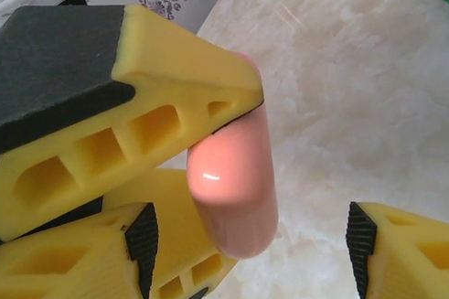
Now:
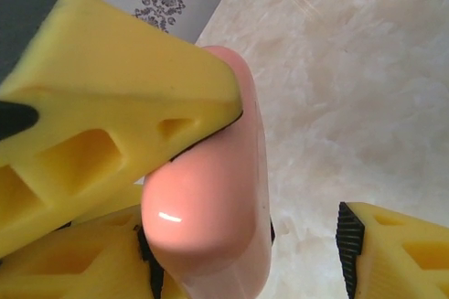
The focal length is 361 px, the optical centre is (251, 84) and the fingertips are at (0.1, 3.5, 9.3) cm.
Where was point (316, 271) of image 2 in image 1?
[309, 272]
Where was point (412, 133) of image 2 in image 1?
[399, 139]
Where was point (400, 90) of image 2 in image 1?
[387, 99]
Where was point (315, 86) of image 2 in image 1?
[305, 95]
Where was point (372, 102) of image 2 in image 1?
[361, 111]
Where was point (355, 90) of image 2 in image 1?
[344, 99]
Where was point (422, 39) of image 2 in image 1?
[406, 52]
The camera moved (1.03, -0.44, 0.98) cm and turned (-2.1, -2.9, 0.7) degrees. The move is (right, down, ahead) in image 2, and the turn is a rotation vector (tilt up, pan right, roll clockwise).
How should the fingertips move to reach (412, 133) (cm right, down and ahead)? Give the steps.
Same point in image 1: (399, 139)
Lens distortion: small
With the camera's turn undone = (399, 139) rotated by (2.1, 2.9, -0.7) degrees = (421, 125)
Shift in x = 421 - 412 = 9 px, too small to triangulate
Depth by eye ≈ 24.0 cm
Right of the camera = (x - centre x) * depth / focal length = (412 - 251) * 24.0 / 361 = 10.7 cm
Down from the camera = (y - centre y) * depth / focal length = (133 - 84) * 24.0 / 361 = 3.3 cm
From the fingertips = (right, down, depth) - fingertips = (10.7, 3.3, 24.0) - (0.1, 3.5, 9.3) = (10.6, -0.2, 14.7) cm
If I closed now, would that point be between the fingertips? no
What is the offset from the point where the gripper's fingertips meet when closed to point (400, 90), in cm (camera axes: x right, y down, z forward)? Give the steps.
Same point in image 1: (387, 99)
Lens distortion: small
With the camera's turn undone = (387, 99) rotated by (2.1, 2.9, -0.7) degrees = (408, 84)
Shift in x = 408 - 400 = 8 px, too small to triangulate
Depth by eye ≈ 26.5 cm
Right of the camera = (x - centre x) * depth / focal length = (400 - 251) * 26.5 / 361 = 10.9 cm
Down from the camera = (y - centre y) * depth / focal length = (90 - 84) * 26.5 / 361 = 0.4 cm
From the fingertips = (right, down, depth) - fingertips = (10.9, 0.4, 26.5) - (0.1, 3.5, 9.3) = (10.8, -3.1, 17.2) cm
If I closed now, would that point be between the fingertips? no
